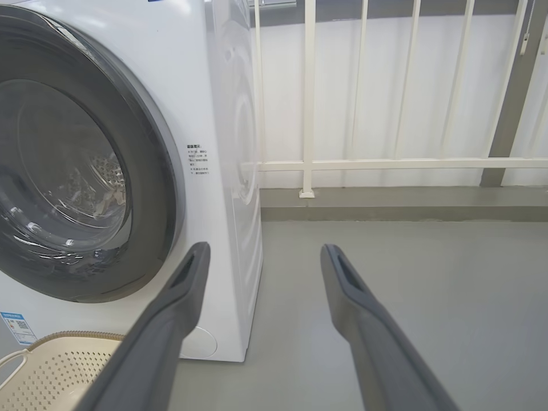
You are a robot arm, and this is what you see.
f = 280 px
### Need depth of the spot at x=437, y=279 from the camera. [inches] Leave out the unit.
32.1

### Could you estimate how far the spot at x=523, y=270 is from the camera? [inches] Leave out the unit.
32.8

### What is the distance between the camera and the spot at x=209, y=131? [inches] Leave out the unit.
15.5

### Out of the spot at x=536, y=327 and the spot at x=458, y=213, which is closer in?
spot at x=536, y=327

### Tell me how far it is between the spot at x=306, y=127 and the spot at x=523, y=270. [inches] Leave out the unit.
32.2

